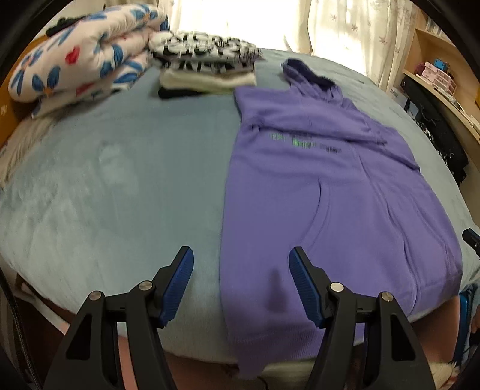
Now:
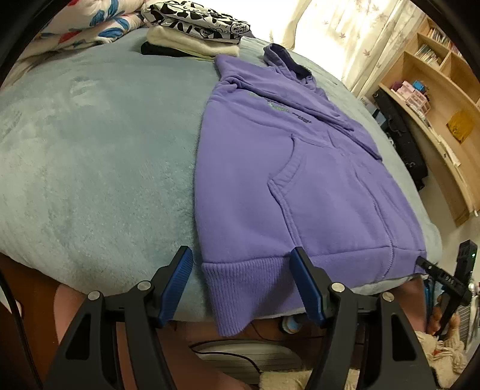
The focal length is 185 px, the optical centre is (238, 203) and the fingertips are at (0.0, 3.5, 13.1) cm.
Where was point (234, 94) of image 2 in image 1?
[256, 142]
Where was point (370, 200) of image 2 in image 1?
[399, 242]
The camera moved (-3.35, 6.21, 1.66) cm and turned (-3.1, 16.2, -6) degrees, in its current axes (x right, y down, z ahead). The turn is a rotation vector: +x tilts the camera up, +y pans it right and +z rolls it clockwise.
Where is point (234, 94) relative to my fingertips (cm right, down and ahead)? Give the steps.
Match in image 1: (256, 142)
Lens distortion: too large to triangulate
Estimated depth ≈ 26.4 cm
Right of the camera ≈ -0.7 cm
Down from the camera ≈ -17.9 cm
From the fingertips = (right, down, depth) - fingertips = (-0.7, -17.9, 26.4) - (0.0, 3.5, 13.1) = (-0.7, -21.4, 13.3) cm
Is that point where the fingertips would close? no
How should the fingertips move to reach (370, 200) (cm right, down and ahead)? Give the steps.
Match in image 1: (399, 242)
Lens distortion: too large to triangulate
Estimated depth ≈ 20.3 cm
Right of the camera ≈ 17.7 cm
Down from the camera ≈ -0.4 cm
From the fingertips = (right, down, depth) - fingertips = (17.7, -0.4, 20.3) - (0.0, 3.5, 13.1) = (17.7, -3.9, 7.2) cm
Is that point where the fingertips would close? no
